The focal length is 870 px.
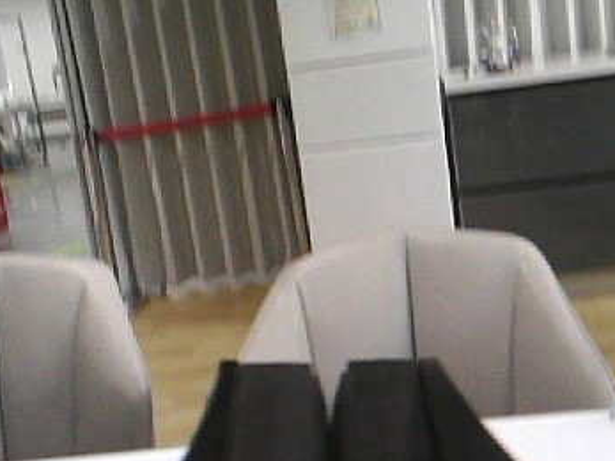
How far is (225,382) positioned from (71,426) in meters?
1.247

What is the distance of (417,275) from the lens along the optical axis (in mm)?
1170

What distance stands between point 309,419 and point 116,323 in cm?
120.7

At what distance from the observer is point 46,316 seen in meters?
1.315

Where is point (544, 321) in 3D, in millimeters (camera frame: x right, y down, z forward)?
(292, 112, 1080)

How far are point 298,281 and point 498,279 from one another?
26.4cm

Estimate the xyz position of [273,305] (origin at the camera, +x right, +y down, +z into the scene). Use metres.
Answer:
(-0.045, 0.100, 1.171)

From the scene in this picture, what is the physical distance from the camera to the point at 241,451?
3.86 inches

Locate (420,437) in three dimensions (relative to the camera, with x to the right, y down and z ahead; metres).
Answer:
(0.013, 0.024, 0.103)

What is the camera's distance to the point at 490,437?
0.327 ft

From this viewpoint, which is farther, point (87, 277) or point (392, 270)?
point (87, 277)

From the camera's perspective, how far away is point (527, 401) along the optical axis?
3.519 ft

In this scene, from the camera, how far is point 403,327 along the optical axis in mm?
1165

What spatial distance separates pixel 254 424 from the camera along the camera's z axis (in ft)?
0.339

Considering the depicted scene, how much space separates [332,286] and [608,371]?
36.0 centimetres

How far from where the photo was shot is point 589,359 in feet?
3.408

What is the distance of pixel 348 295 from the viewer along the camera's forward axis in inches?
46.08

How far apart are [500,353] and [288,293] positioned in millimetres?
286

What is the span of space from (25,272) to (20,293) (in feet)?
0.114
